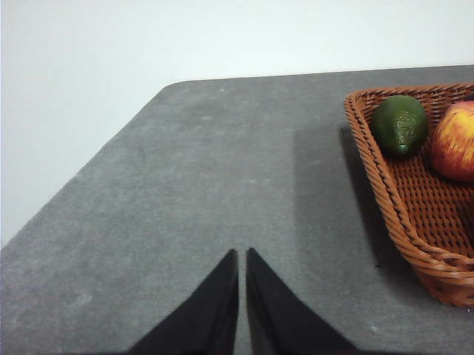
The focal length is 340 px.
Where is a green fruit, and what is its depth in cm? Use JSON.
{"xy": [398, 125], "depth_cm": 34.1}
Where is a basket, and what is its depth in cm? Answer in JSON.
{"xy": [424, 205], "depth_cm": 30.2}
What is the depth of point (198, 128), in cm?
51.6
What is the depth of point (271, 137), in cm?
46.6
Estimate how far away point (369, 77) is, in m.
0.651
